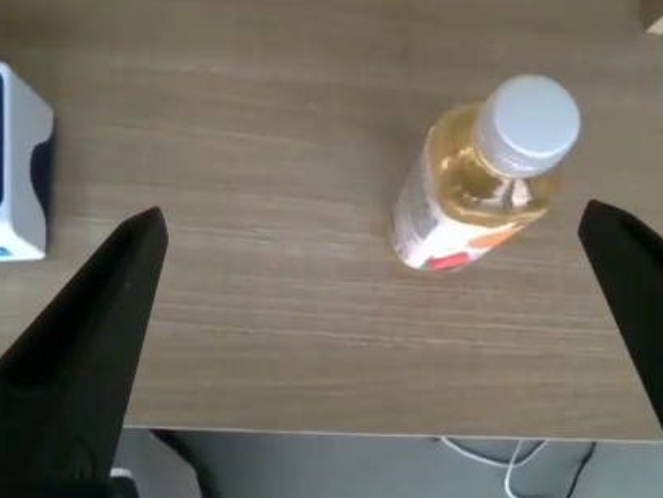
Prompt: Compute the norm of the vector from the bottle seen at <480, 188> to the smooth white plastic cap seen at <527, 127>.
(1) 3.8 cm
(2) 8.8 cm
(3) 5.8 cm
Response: (1)

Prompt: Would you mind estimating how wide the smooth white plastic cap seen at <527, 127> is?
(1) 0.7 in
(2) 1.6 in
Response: (2)

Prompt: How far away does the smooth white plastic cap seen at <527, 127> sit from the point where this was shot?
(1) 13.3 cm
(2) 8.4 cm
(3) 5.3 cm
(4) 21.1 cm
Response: (4)

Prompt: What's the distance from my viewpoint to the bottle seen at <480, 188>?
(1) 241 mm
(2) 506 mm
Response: (1)

